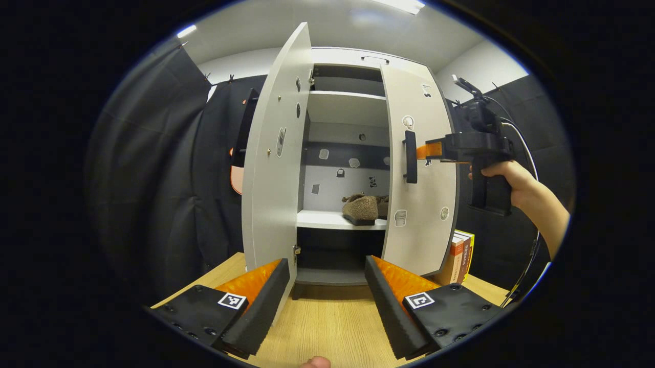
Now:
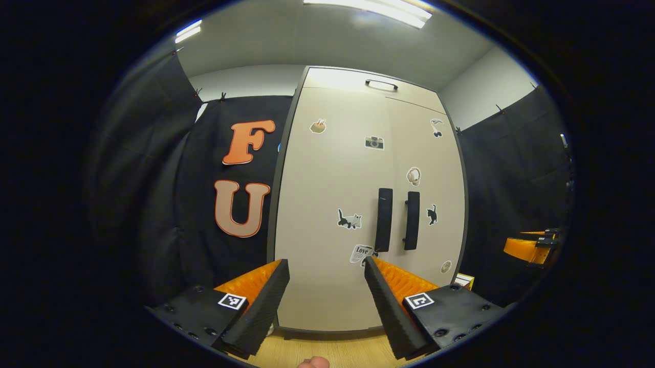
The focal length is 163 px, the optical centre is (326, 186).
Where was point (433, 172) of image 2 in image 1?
[423, 124]
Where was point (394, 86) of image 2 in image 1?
[386, 60]
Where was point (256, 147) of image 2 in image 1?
hidden
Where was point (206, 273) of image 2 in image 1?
[221, 240]
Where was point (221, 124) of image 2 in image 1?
[232, 102]
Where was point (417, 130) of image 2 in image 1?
[406, 92]
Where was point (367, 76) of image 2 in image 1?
[363, 54]
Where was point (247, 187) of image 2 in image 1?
hidden
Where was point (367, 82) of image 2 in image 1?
[362, 57]
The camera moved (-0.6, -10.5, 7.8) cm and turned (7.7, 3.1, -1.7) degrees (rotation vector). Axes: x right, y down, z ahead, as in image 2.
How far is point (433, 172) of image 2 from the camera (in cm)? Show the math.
Same point in image 1: (423, 124)
Lens distortion: too large to triangulate
Estimated depth ≈ 36.1 cm
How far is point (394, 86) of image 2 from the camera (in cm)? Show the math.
Same point in image 1: (386, 60)
Lens distortion: too large to triangulate
Estimated depth ≈ 41.9 cm
